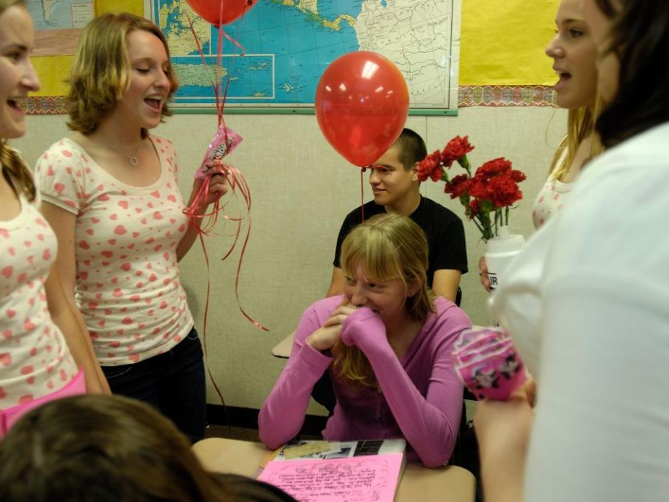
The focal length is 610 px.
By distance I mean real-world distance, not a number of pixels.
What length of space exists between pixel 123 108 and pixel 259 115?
50.5 inches

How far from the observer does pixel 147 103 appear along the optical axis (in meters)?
1.96

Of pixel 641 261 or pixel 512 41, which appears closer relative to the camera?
pixel 641 261

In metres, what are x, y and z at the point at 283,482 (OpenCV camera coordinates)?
(-0.11, 0.50, 1.33)

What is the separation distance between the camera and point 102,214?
69.5 inches

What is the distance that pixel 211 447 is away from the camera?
4.95ft

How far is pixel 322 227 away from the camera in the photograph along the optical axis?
10.4 feet

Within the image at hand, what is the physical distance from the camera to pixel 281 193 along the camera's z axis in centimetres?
319

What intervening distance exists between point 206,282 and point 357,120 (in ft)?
5.27

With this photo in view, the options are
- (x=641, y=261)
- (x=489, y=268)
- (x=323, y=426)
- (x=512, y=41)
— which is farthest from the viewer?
(x=323, y=426)

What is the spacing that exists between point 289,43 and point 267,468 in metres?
2.18

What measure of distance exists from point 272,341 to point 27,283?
6.77 ft

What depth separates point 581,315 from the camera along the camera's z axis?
0.42 m

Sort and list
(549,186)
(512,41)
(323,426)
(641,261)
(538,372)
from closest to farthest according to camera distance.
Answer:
(641,261)
(538,372)
(549,186)
(512,41)
(323,426)

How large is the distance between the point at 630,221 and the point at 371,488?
39.7 inches

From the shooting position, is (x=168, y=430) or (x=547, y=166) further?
(x=547, y=166)

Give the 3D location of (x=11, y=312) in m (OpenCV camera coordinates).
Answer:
(-0.69, 0.13, 1.31)

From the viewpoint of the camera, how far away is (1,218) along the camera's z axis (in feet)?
4.40

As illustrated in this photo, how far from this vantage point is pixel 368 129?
2.16m

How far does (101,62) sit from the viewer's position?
1.88 m

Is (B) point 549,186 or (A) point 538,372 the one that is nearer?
(A) point 538,372

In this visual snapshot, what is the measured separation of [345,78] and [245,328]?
1.68m

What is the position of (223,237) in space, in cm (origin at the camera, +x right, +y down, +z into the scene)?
(-60, -7, 333)
